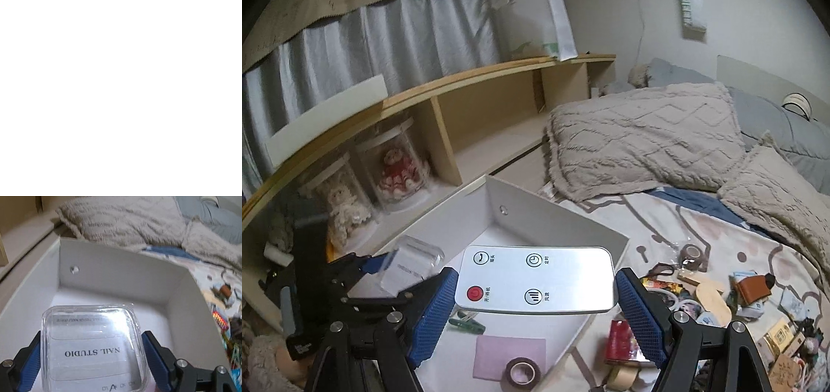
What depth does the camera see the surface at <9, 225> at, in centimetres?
54.1
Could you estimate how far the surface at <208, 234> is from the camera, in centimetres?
68.8
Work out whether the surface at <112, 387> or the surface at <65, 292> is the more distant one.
surface at <65, 292>
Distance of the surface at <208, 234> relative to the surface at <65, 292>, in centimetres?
79.3
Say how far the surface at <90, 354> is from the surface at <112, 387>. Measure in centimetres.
2.8
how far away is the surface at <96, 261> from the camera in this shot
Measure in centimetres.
28.2
